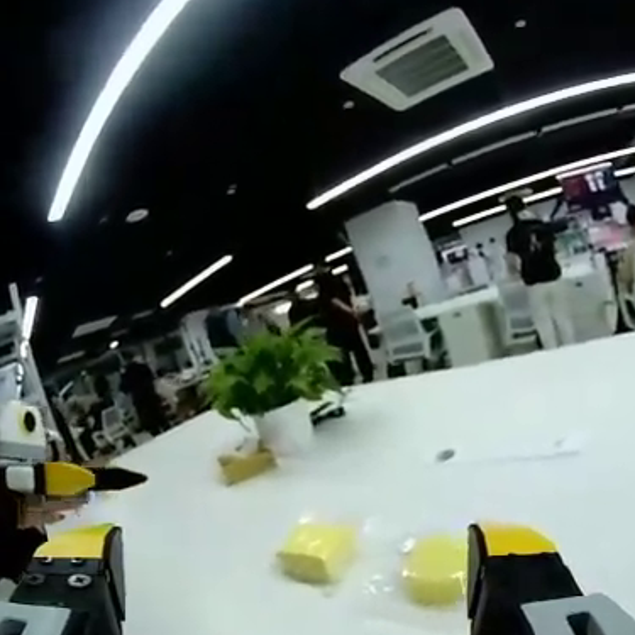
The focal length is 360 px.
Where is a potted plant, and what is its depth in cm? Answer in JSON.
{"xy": [266, 383], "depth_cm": 81.7}
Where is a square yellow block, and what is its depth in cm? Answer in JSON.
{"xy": [315, 556], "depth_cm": 39.5}
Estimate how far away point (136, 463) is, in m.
1.415
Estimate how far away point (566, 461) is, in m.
0.401
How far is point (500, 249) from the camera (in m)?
5.165
